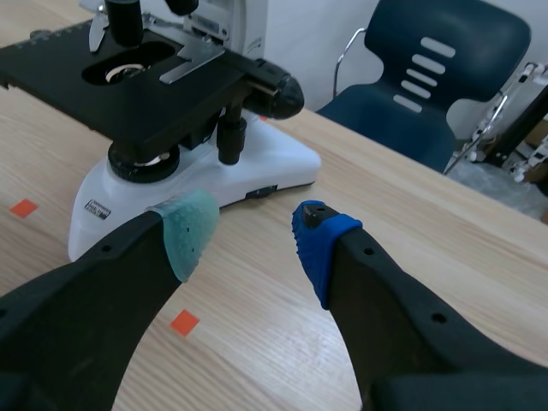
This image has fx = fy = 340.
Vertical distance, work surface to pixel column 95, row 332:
244 millimeters.
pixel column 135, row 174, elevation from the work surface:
83 millimeters.
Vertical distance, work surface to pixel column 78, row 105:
178 millimeters.
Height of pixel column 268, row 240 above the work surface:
0 millimeters.
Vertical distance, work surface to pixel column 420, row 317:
267 millimeters.
